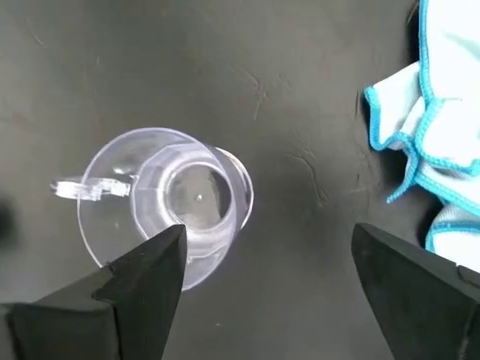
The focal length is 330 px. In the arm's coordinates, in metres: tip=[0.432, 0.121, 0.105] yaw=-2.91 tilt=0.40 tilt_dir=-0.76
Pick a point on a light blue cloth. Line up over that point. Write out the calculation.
Light blue cloth: pixel (463, 108)
Where the gripper would land: (289, 205)
Gap right in the picture ≈ 0.086 m
Gap up in the picture ≈ 0.052 m
Picture right, in the arm's axes = (cos(yaw), sin(yaw)) = (cos(-2.91), sin(-2.91)) = (-0.973, -0.230)
Picture up, in the arm's axes = (-sin(yaw), cos(yaw)) = (0.230, -0.973)
Move = gap right · picture right + gap up · picture up = 0.086 · (-0.973, -0.230) + 0.052 · (0.230, -0.973) = (-0.072, -0.070) m
New position = tip + move = (0.432, 0.121) + (-0.072, -0.070) = (0.360, 0.051) m
Distance to move = √((-0.072)² + (-0.070)²) = 0.100 m
Lined up already (within 0.02 m)? 0.100 ≥ 0.02, so no
